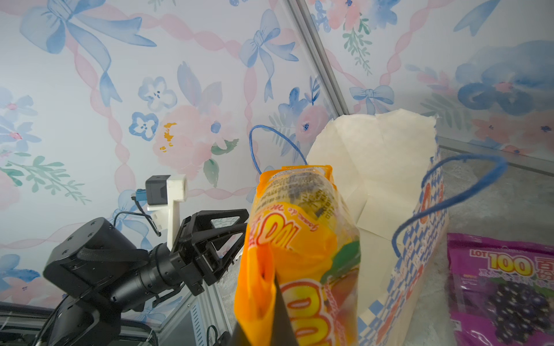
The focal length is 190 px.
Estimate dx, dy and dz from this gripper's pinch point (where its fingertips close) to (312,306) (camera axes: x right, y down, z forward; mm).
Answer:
(20, 4, -10)

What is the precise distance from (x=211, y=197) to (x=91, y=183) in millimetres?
281

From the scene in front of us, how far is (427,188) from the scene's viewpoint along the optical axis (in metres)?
0.219

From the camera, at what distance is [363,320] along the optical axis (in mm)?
178

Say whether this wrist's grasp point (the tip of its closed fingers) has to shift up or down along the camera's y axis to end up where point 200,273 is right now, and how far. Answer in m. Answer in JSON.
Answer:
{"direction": "down", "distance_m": 0.071}

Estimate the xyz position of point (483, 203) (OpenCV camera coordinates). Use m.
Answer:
(0.431, 0.056, 0.381)

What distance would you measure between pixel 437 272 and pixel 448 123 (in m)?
0.328

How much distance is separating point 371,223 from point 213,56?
1.760 feet

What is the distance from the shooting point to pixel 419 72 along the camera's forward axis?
0.435 meters

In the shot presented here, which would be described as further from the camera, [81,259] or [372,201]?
[372,201]

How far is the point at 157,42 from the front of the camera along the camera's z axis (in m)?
0.408

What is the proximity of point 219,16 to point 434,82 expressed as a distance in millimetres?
504

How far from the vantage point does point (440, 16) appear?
0.337 metres

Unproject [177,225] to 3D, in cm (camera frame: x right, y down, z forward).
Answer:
(-11.9, 6.6, 26.3)

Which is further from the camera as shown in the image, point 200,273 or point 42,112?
point 42,112

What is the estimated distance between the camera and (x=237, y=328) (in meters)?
0.063

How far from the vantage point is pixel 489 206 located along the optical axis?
374 mm

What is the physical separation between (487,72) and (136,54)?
66.5cm

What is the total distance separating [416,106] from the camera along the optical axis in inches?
19.79

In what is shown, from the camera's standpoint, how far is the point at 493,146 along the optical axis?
1.402ft

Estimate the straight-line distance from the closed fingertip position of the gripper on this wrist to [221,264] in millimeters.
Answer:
187

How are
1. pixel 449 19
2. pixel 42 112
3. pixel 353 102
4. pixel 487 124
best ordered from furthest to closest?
pixel 353 102 > pixel 487 124 > pixel 42 112 > pixel 449 19

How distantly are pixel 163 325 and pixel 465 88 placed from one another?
107.9 cm

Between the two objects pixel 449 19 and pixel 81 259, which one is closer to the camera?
pixel 81 259

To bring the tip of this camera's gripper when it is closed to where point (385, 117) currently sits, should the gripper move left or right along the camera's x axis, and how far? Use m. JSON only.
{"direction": "right", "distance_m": 0.185}

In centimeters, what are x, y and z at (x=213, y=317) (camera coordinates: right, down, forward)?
(-16.1, 42.0, 60.5)

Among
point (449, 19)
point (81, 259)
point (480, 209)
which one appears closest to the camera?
point (81, 259)
